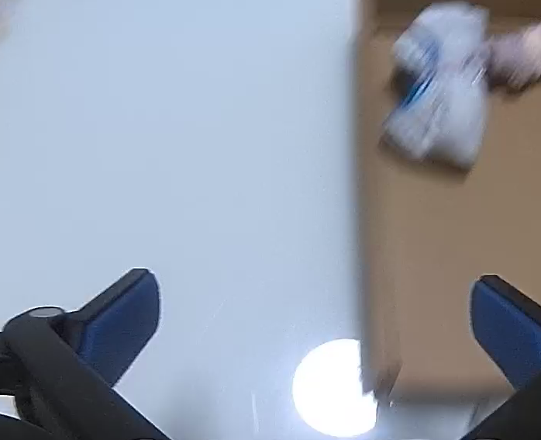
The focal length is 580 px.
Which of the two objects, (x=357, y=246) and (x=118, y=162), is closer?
(x=357, y=246)

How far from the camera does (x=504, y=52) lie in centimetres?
30.1

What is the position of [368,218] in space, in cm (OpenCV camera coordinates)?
(4.2, 0.0, 24.6)

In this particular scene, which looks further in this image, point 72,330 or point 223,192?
point 223,192

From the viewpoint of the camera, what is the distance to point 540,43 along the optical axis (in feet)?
0.970

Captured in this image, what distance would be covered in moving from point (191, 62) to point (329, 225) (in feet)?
0.445

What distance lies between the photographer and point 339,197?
1.003ft

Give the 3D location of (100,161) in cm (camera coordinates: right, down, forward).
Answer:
(-9.8, -3.2, 32.4)

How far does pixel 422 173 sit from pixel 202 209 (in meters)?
0.118

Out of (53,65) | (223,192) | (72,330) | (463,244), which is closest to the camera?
(72,330)

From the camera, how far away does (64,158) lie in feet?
1.071

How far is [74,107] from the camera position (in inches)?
13.40

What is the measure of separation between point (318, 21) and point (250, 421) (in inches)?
9.54

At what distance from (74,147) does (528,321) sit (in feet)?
0.939

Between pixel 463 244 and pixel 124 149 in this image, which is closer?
pixel 463 244

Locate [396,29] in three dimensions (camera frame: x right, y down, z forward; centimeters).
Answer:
(7.6, -11.5, 33.3)

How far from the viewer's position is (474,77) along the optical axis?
28.4cm

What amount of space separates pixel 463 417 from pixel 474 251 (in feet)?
0.275

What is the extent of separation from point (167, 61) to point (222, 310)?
161 millimetres

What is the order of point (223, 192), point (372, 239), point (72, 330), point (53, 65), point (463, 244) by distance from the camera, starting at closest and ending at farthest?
1. point (72, 330)
2. point (372, 239)
3. point (463, 244)
4. point (223, 192)
5. point (53, 65)

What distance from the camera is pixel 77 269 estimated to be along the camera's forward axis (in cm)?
29.9

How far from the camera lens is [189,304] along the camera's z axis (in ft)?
0.946

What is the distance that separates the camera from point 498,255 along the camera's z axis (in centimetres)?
27.9
